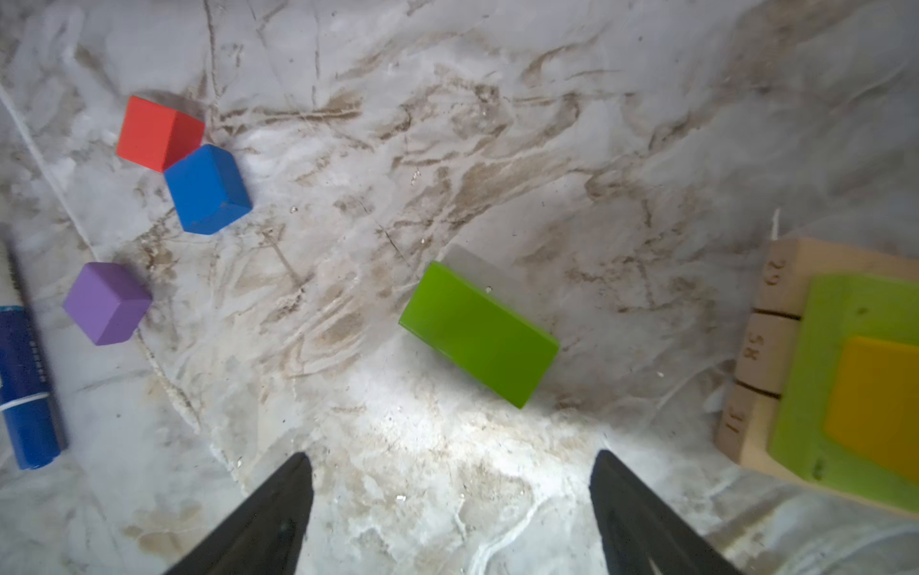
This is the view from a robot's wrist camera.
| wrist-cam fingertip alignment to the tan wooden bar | 0.11 meters to the right, 0.02 meters up. |
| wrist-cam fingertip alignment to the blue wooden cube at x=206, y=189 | 0.11 meters to the left, 0.06 meters up. |
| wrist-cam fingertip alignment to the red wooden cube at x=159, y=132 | 0.14 meters to the left, 0.08 meters up. |
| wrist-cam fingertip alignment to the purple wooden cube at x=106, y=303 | 0.18 meters to the left, 0.01 meters up. |
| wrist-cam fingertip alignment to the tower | 0.11 meters to the right, 0.02 meters up. |
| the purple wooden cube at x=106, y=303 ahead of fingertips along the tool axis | 0.08 meters. |
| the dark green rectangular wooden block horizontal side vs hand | Right. |
